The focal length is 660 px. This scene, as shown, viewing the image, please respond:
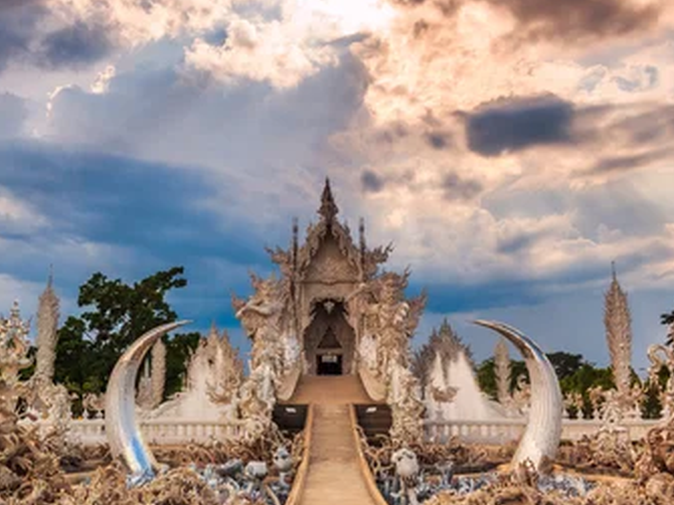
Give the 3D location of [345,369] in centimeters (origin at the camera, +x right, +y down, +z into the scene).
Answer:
(41, 648, 3635)

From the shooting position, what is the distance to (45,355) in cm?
4236

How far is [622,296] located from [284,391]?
22.2 meters

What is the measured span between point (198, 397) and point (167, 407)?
1511 mm

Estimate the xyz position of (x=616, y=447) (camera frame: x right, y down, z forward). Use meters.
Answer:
(7.16, 5.04, 17.09)

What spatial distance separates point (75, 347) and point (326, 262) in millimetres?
21988

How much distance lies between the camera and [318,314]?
119ft

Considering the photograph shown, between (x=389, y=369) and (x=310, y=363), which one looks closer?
(x=389, y=369)

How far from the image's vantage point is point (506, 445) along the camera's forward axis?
17.8 m

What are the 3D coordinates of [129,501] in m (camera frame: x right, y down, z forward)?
(-2.54, 3.06, 7.96)

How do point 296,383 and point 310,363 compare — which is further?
point 310,363

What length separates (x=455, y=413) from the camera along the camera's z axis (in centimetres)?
2844

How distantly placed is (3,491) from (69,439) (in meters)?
9.67

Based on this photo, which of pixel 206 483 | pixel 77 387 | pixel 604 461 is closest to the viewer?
pixel 206 483

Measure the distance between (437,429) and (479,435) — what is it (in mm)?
1229

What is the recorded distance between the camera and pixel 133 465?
1216 centimetres

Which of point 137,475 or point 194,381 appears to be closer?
point 137,475

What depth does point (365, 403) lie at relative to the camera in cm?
2126

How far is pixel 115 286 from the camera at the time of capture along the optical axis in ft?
159

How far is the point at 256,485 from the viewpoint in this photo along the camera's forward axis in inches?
500

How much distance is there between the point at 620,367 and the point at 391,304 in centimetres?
1894

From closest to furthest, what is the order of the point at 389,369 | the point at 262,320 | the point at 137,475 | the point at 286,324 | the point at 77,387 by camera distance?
the point at 137,475, the point at 389,369, the point at 262,320, the point at 286,324, the point at 77,387

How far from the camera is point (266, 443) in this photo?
16575 millimetres
